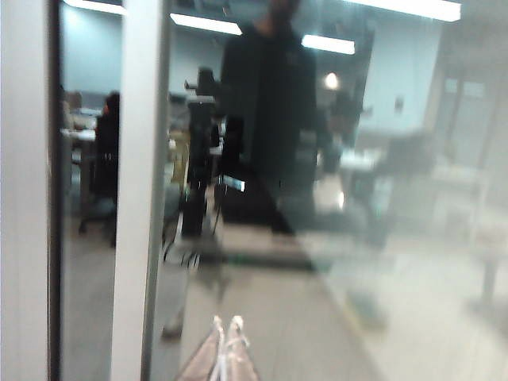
Q1. Is 20 cm more than the distance from the fingertips to the grey frame bar seen at (139, 191)?
Options: Yes | No
A1. No

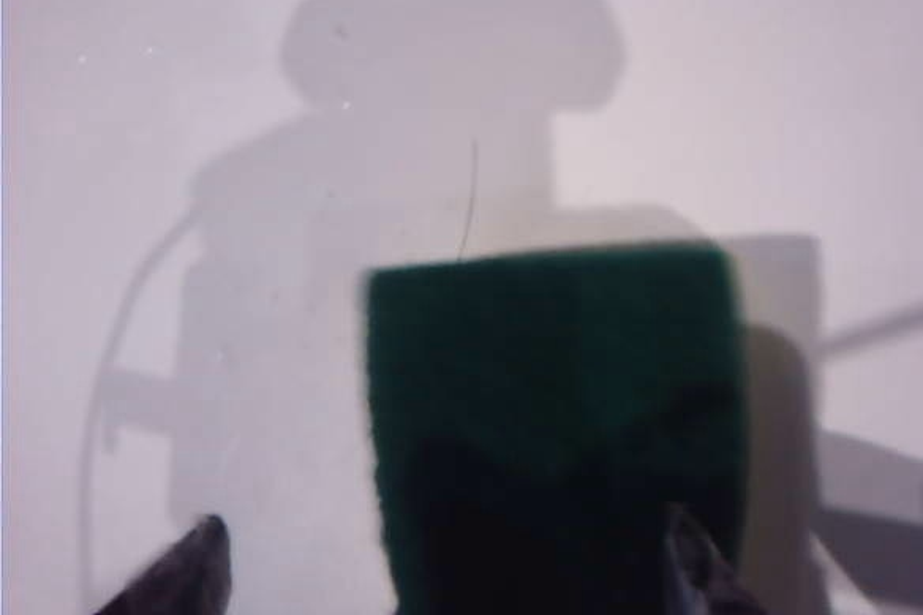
Q2. Is 2 cm more than the distance from the fingertips to the sponge seen at (553, 380)?
Options: Yes | No
A2. No

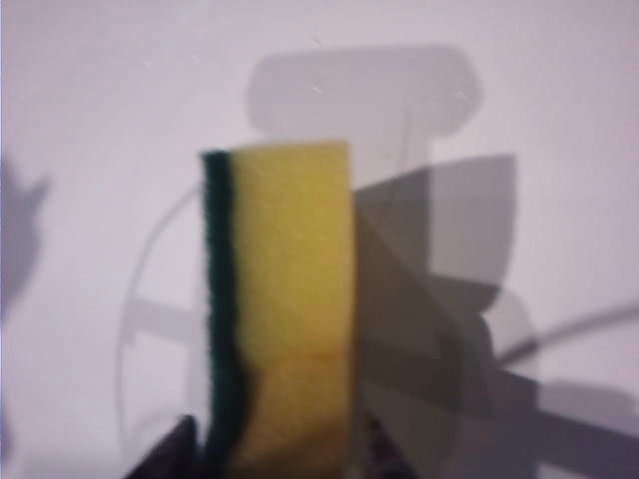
Q3. Is 6 cm more than the distance from the fingertips to the sponge seen at (285, 300)?
Options: No | Yes
A3. Yes

